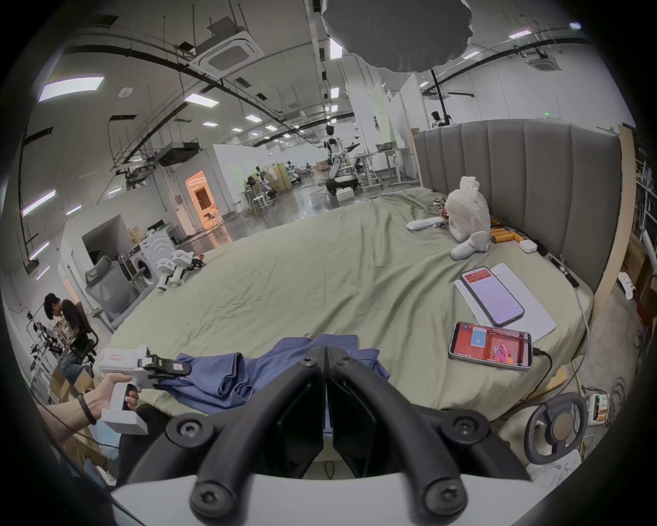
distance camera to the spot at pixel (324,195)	455 centimetres.
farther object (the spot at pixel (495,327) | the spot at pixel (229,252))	The spot at pixel (229,252).
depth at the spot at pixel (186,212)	634 centimetres.
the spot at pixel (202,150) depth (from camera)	564 centimetres.
